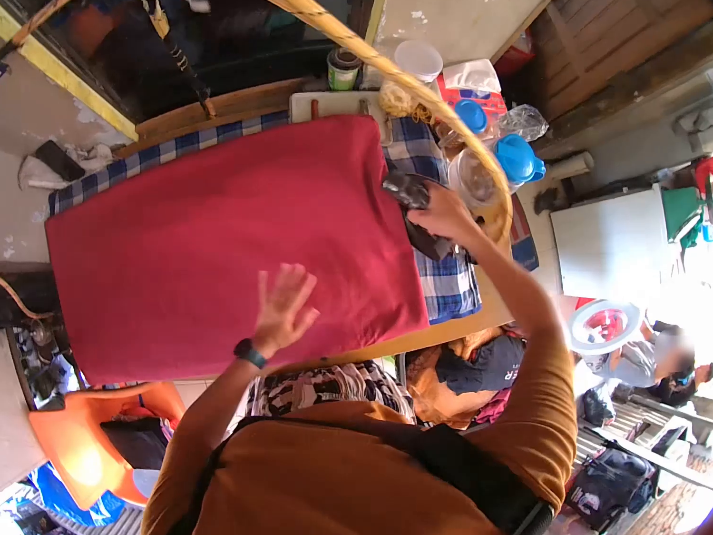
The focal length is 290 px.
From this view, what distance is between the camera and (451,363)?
741 millimetres

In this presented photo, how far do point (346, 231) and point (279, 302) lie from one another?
18.4cm

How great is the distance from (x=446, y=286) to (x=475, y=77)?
475 millimetres

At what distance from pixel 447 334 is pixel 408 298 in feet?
0.743

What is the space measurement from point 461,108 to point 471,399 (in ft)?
2.618

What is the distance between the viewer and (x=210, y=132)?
1.755ft

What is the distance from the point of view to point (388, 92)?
532mm

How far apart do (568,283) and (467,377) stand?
1.268 m

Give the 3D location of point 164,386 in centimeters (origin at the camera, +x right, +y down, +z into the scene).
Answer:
(-65.3, 42.1, 79.5)

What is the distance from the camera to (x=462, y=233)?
1.385 ft

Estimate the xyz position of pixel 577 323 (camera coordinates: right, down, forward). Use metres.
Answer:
(1.138, 0.297, 1.169)

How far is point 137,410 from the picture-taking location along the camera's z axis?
0.716m

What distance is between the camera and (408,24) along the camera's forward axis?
38.0 cm

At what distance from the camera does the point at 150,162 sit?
51.2cm

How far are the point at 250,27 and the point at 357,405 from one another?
4.485 feet

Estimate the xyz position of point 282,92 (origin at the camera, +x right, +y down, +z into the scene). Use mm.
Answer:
(-162, -392, 559)

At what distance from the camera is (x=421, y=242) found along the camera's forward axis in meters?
0.582

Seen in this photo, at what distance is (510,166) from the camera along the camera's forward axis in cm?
45.4
